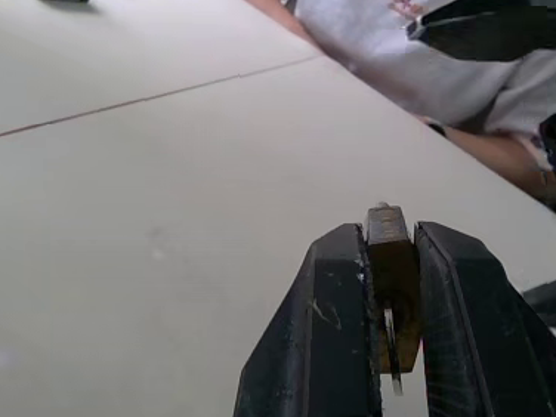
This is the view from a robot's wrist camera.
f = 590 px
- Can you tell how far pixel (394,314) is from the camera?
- 9.2cm.
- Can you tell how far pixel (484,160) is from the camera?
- 76.3cm.
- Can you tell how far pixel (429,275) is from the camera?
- 8.2cm.
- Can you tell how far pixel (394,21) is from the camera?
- 75.1cm.
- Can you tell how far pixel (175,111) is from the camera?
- 37.3cm.
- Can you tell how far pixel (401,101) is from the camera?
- 80.3cm.
